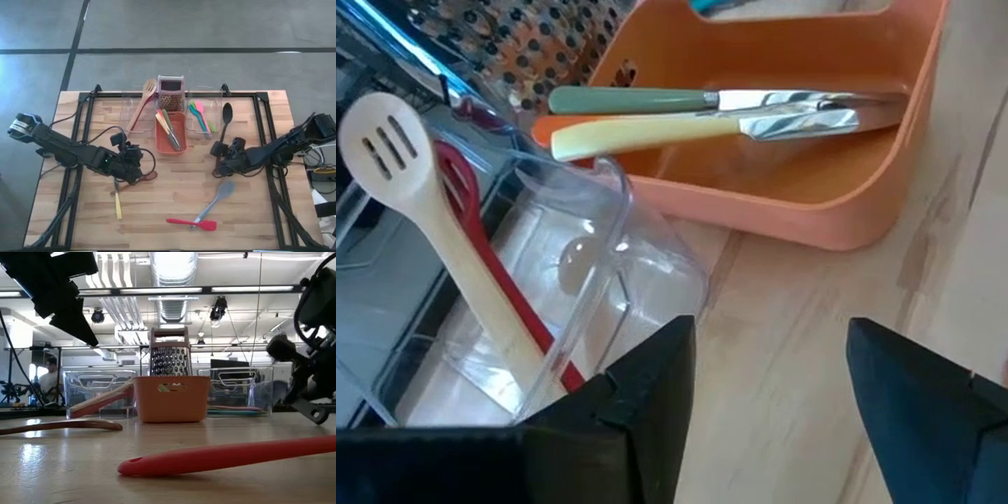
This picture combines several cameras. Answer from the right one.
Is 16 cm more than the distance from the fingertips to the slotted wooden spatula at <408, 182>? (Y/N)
N.
